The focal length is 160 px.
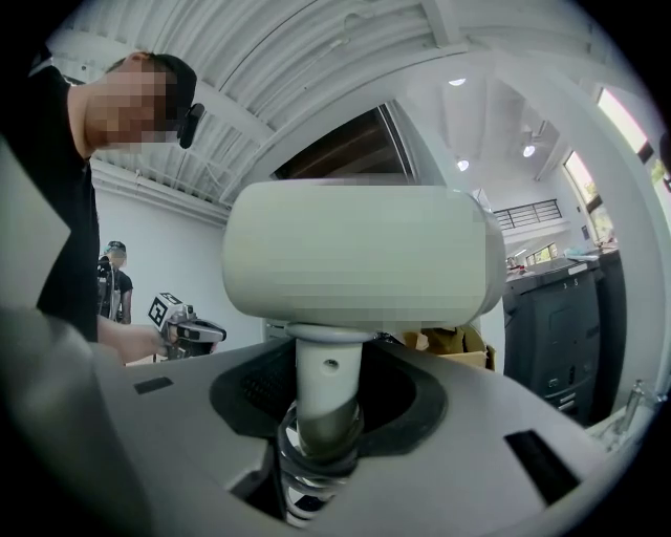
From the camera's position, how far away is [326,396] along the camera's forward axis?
0.232 feet

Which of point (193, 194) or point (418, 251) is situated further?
point (193, 194)

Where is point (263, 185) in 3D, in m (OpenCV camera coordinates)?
(-0.034, -0.039, 0.069)

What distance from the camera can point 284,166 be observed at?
64.34 inches

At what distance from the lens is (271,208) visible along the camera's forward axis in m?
0.06

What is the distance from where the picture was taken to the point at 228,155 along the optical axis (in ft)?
4.38

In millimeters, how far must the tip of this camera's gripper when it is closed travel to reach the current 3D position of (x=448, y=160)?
893

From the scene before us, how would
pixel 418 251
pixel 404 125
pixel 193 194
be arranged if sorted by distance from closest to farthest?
1. pixel 418 251
2. pixel 404 125
3. pixel 193 194

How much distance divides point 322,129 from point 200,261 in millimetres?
2264

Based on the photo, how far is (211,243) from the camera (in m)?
2.06

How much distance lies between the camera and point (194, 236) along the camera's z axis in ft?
6.01

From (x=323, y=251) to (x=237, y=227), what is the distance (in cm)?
4.1

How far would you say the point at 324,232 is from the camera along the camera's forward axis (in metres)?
0.06

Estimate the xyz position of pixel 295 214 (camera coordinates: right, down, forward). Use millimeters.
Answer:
(-16, -20, 62)

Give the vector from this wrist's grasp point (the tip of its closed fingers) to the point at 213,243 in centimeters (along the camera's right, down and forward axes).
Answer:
(-183.7, -36.1, 197.6)

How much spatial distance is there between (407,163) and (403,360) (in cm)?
196.6

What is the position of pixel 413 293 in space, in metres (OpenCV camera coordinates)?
(0.033, 0.012, 0.061)

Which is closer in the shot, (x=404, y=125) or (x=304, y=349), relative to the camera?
(x=304, y=349)

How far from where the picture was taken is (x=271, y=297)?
0.217 ft

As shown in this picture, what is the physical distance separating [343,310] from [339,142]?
5.511 feet

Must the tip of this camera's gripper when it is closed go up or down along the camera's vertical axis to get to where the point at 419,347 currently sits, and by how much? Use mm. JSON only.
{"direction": "down", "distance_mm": 282}

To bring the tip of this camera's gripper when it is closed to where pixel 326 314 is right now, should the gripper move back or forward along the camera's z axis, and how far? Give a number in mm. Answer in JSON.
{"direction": "back", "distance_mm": 39}

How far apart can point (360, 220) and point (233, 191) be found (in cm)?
214.6

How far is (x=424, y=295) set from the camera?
6.0cm

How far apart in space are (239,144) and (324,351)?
1.97 m

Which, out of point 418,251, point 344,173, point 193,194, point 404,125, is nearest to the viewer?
point 418,251

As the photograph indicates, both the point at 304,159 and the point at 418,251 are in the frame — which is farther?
the point at 304,159
